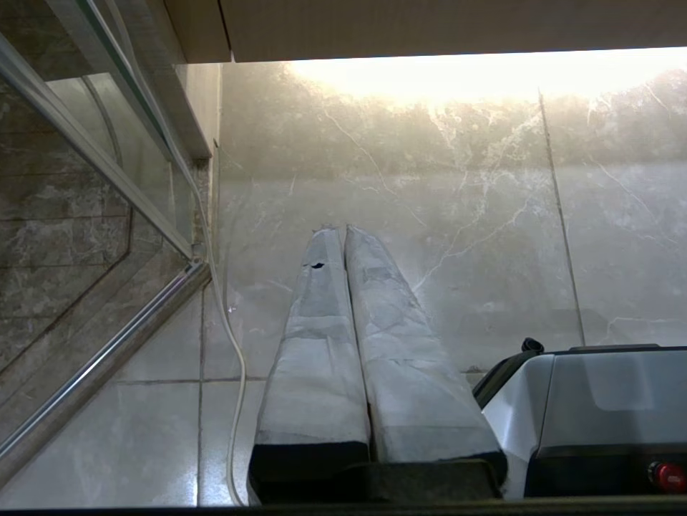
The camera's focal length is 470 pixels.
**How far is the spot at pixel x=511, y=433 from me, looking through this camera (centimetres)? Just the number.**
42.7

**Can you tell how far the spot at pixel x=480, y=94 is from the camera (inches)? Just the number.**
29.9

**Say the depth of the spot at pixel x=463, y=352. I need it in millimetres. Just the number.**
659

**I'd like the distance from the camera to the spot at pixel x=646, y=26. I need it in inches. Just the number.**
22.3

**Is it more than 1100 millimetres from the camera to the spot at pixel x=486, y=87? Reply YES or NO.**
NO

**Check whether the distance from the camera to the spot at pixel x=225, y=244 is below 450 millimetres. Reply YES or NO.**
NO

